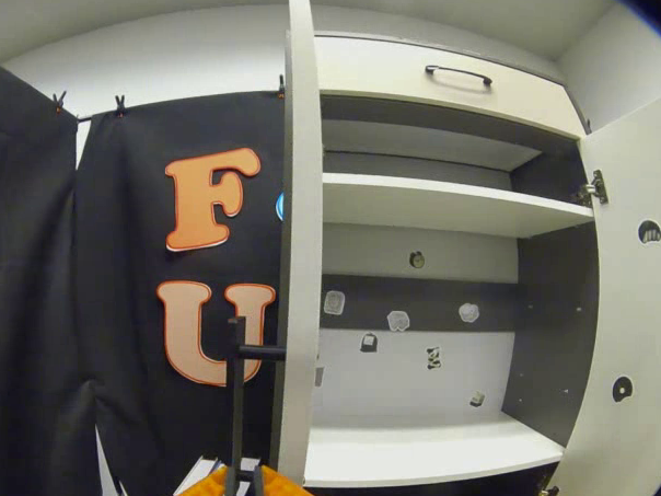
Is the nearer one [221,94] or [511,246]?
[511,246]

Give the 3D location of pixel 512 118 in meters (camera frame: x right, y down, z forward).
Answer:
(0.318, -0.254, 0.500)

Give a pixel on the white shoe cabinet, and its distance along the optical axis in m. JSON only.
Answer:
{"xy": [428, 205], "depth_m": 0.530}

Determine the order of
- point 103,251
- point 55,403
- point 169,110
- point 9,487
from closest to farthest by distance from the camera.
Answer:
point 9,487 → point 55,403 → point 103,251 → point 169,110

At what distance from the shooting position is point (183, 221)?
2.886 ft

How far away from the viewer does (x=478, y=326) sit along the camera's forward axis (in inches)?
28.51

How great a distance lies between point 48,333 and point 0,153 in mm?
541

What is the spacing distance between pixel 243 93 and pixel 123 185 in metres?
0.495

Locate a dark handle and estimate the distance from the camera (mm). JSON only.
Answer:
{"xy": [459, 73], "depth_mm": 499}

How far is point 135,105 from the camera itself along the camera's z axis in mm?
1012

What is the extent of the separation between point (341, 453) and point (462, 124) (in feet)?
2.178

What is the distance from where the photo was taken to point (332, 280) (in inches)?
28.28

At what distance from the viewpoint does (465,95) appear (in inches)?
19.16

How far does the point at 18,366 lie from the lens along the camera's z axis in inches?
20.03

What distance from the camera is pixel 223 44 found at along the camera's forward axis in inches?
49.75

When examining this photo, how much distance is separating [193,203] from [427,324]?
0.684 meters

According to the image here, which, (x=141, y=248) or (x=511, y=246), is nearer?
(x=511, y=246)

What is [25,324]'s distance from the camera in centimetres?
56.5

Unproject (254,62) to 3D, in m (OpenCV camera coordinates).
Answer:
(-0.259, -0.892, 1.257)
